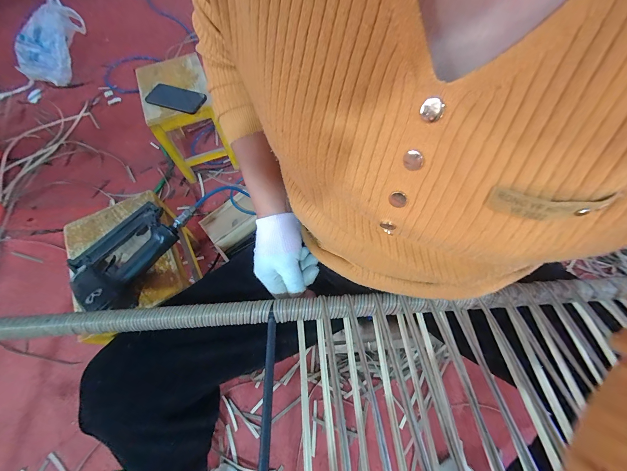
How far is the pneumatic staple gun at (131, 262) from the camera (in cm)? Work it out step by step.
Edges: (75, 301), (194, 212)
True span ~ 29.1 cm
Span in pixels = sqrt((194 - 75)**2 + (301 - 212)**2) = 149 px
Focal length ~ 270 px
Depth = focal length * true span / span in pixels = 270 * 29.1 / 149 = 52.7 cm
